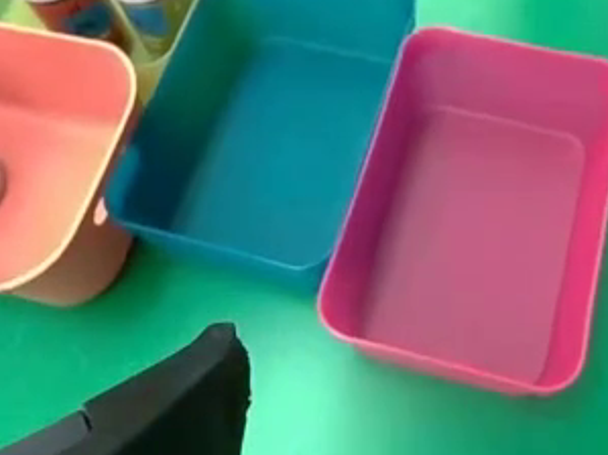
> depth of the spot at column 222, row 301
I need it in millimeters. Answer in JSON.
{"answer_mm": 396}
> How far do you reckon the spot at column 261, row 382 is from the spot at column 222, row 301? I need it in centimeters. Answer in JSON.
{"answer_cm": 5.5}
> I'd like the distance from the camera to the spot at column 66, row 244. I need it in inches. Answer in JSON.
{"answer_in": 13.2}
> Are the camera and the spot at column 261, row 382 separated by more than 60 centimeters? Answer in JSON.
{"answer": false}
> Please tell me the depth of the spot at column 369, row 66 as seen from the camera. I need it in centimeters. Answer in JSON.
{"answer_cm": 44.3}
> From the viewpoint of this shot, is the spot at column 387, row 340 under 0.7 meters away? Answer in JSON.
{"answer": true}
